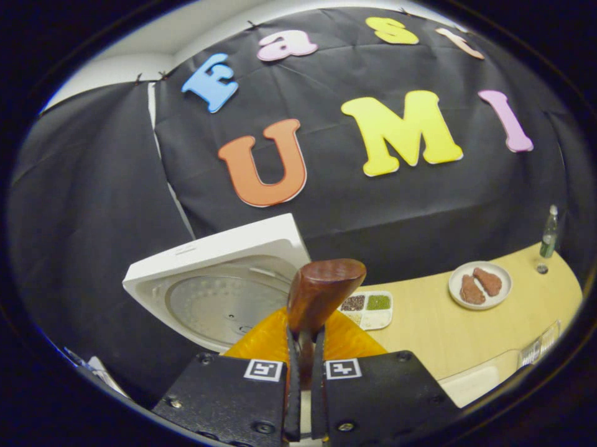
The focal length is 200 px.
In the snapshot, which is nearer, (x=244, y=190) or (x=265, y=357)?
(x=265, y=357)

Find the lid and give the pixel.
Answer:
(222, 282)

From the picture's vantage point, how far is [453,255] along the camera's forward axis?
542 millimetres

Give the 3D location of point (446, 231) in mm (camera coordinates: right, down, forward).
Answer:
(492, 29, 533)

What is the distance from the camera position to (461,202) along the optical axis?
490mm

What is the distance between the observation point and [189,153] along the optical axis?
602 mm

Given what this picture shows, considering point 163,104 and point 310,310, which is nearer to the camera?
point 310,310

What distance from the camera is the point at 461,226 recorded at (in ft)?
1.67

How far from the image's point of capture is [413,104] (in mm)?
456

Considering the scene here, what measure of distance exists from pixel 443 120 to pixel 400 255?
21.74 inches

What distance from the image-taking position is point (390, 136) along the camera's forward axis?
20.37 inches

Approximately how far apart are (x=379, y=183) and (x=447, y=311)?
0.47 meters

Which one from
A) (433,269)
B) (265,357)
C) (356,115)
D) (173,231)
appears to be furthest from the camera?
(173,231)

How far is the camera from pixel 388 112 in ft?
1.62

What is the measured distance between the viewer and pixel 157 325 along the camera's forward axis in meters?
0.69

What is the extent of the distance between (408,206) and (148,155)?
974 mm

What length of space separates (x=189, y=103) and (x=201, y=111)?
88 mm

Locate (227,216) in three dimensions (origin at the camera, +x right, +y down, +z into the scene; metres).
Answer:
(-0.252, -0.030, 0.682)
